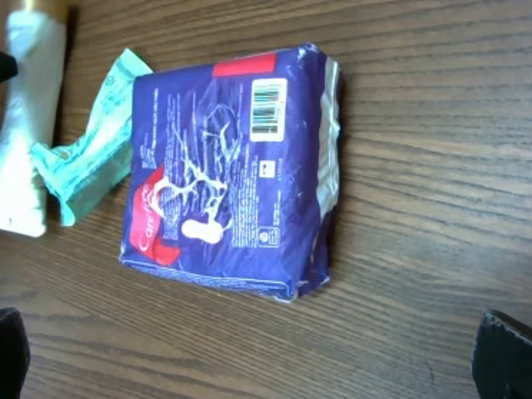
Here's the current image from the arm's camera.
If the wrist turned the camera toward the white tube at pixel (x=12, y=202), would it be turning right or left?
Left

To switch this shot from landscape to portrait, suppose you rotate it a quarter turn to the right, clockwise. Would the purple pack at pixel (x=233, y=119) then sit below or above the white tube at pixel (x=12, y=202)?
Below

